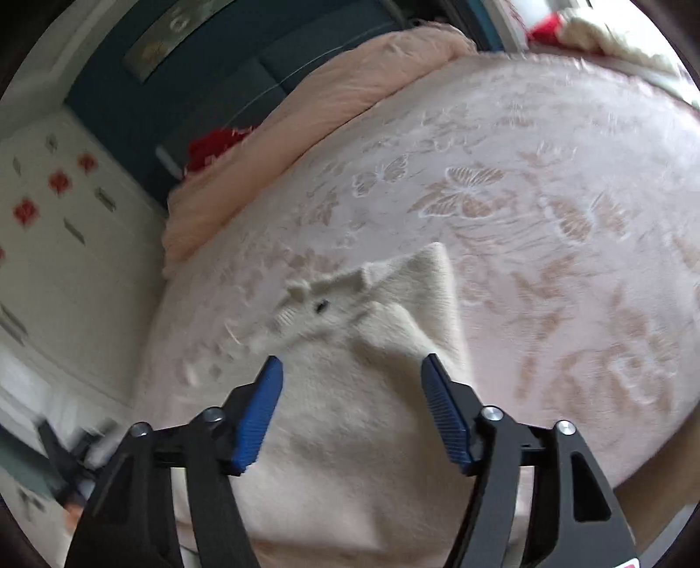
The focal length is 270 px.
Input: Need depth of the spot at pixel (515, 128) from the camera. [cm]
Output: 35.7 centimetres.
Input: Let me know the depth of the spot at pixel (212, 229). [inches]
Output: 37.7 inches.
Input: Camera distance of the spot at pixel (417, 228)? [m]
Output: 0.347 metres.
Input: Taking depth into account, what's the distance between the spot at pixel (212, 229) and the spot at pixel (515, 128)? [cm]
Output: 104.0 centimetres.
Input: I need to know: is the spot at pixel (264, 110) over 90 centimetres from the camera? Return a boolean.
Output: True
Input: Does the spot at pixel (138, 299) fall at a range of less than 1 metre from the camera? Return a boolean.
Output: False
